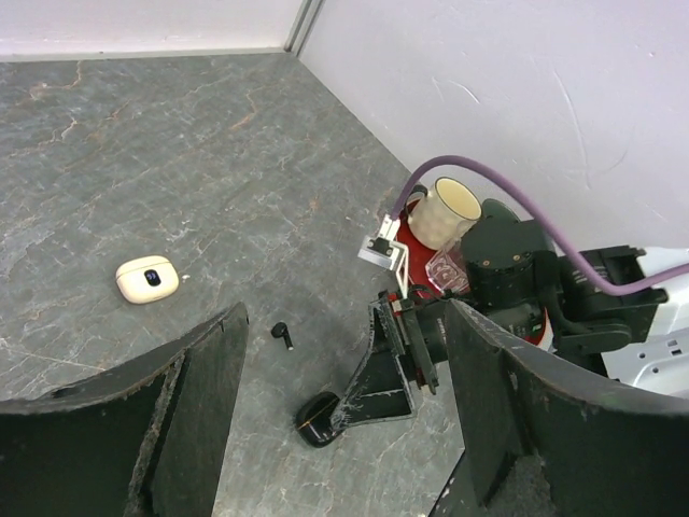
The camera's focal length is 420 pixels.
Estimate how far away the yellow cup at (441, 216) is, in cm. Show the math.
Real size ≈ 11.3 cm
Endpoints: (419, 240), (467, 189)
Size in pixels = √((467 − 419)² + (240 − 189)²) = 70 px
Distance = focal length × real size ÷ size in pixels = 420 × 11.3 ÷ 70 = 67.8 cm
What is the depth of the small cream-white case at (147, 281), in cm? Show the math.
Real size ≈ 4.5 cm
Endpoints: (141, 257), (153, 301)
Size in pixels = √((153 − 141)² + (301 − 257)²) = 46 px
Distance = focal length × real size ÷ size in pixels = 420 × 4.5 ÷ 46 = 41.1 cm
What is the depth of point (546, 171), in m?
0.71
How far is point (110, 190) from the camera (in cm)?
46.5
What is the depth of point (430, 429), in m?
0.49
